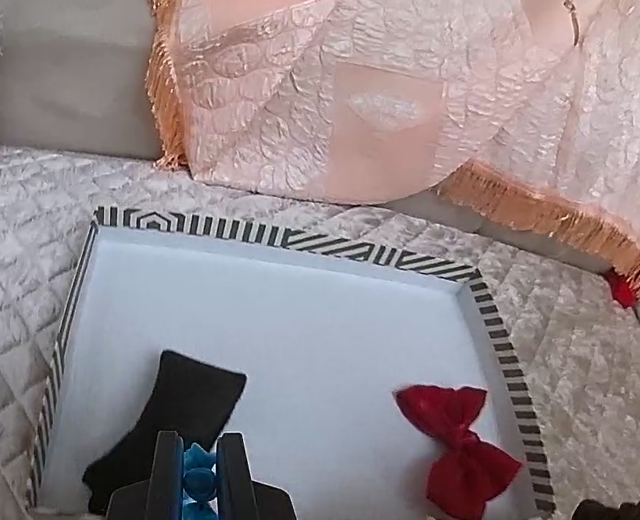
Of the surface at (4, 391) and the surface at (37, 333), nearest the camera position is the surface at (4, 391).
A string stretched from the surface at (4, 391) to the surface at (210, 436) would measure 135 millimeters.
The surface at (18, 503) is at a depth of 196 millimeters.
